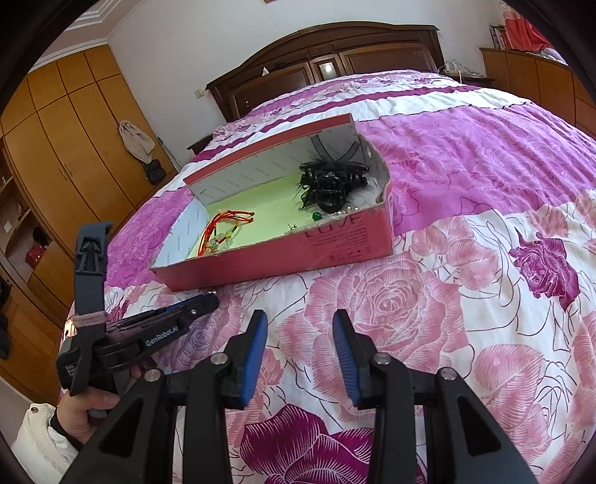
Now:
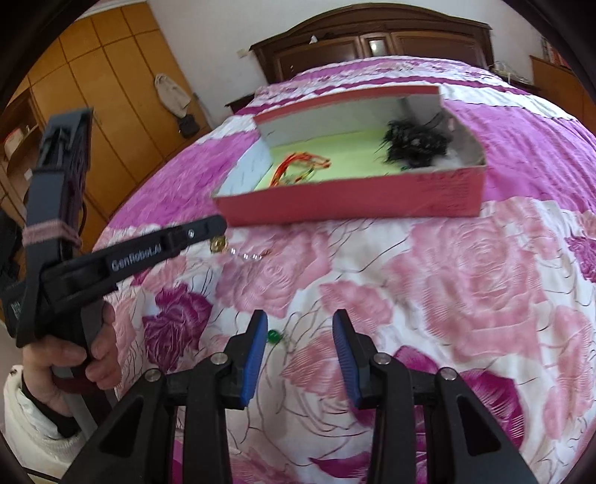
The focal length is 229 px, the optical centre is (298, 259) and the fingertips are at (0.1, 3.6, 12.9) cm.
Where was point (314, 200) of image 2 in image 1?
[228, 265]
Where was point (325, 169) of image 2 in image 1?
[248, 224]
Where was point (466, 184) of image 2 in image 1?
[362, 229]
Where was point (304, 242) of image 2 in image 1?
[223, 305]
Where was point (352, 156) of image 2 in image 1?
[273, 206]
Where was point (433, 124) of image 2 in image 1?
[347, 157]
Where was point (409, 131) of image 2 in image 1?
[319, 173]
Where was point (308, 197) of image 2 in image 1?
[224, 264]
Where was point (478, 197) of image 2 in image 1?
[385, 235]
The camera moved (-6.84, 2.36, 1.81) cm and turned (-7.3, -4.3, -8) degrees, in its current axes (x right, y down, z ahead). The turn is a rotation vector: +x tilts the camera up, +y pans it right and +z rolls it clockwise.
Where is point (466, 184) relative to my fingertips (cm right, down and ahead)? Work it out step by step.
Match in image 1: (362, 229)
Lens distortion: too large to triangulate
Depth by eye ≈ 13.7 cm
Right of the camera ≈ 13.2 cm
Down from the camera ≈ -5.9 cm
Offset = (right, down, depth) - fingertips = (13.2, -5.9, 13.7) - (0.1, 3.6, 12.9) = (13.1, -9.5, 0.8) cm
Between the fingers? no
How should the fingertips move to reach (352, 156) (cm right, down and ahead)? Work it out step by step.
Match in image 1: (273, 206)
Lens distortion: too large to triangulate
Depth by eye ≈ 27.5 cm
Right of the camera ≈ 7.1 cm
Down from the camera ≈ -13.6 cm
Offset = (right, down, depth) - fingertips = (7.1, -13.6, 27.5) - (0.1, 3.6, 12.9) = (7.0, -17.2, 14.6) cm
Between the fingers? no
